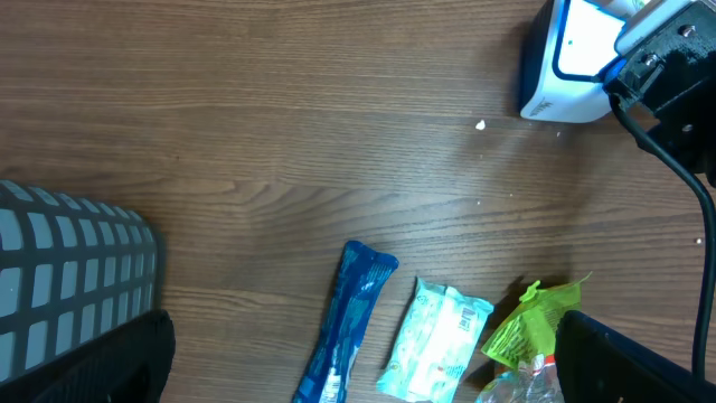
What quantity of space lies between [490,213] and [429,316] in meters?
0.134

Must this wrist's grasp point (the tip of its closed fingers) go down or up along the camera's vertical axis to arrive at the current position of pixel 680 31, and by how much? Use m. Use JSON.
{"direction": "up", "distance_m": 0.129}

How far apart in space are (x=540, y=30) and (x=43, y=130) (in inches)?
22.52

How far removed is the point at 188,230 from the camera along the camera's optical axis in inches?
16.34

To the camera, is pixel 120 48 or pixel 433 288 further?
pixel 120 48

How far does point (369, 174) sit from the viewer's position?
1.362 feet

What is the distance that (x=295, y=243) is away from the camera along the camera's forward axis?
41.2 centimetres

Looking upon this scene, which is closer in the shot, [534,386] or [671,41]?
[671,41]

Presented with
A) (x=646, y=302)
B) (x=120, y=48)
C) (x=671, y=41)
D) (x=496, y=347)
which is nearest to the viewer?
(x=671, y=41)

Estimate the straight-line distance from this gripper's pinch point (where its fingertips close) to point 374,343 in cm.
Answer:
33.2

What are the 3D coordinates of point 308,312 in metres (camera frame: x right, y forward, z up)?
(-0.058, 0.407, -0.123)

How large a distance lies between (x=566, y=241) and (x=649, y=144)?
180 mm

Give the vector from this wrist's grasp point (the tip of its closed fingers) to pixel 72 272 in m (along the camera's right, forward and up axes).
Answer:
(-0.194, 0.148, -0.014)

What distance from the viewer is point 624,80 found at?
0.223m

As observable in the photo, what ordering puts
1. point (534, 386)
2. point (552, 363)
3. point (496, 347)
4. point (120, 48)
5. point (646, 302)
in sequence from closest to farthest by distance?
point (552, 363)
point (534, 386)
point (496, 347)
point (646, 302)
point (120, 48)

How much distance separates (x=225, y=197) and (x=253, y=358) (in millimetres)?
184

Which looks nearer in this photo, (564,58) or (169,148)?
(564,58)

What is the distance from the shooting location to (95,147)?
1.389 ft

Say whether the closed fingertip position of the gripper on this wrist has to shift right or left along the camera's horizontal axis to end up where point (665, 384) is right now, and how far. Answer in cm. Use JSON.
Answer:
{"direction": "right", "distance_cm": 5.0}

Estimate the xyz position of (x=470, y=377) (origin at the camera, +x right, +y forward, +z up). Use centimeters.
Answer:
(12.2, 39.9, -19.4)

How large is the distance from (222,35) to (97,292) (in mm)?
312

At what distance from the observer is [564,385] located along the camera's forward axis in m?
0.084

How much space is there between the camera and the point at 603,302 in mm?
402

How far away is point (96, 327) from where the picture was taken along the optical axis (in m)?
0.275

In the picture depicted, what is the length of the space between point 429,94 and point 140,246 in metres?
0.340

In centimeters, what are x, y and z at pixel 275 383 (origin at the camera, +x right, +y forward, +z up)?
(-9.4, 40.3, -20.1)

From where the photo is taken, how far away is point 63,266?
0.235m
